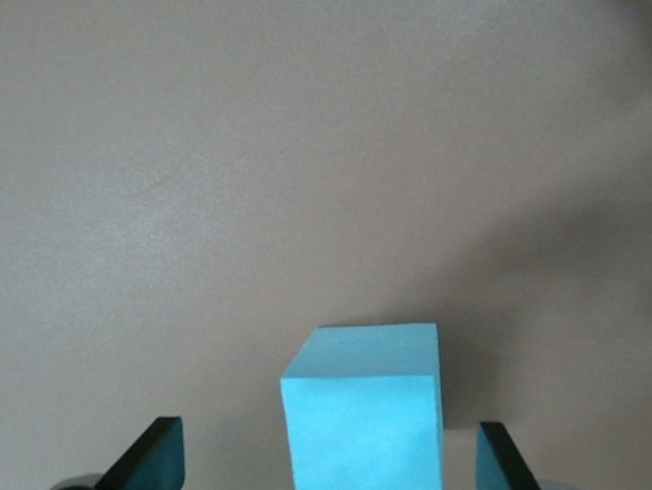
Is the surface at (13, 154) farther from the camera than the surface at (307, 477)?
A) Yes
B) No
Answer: A
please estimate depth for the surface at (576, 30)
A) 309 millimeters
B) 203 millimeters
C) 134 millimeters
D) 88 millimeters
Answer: B
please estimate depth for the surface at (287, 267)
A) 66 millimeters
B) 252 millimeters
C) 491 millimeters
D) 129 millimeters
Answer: B
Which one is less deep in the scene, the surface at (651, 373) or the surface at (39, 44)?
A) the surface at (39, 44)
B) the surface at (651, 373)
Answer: B
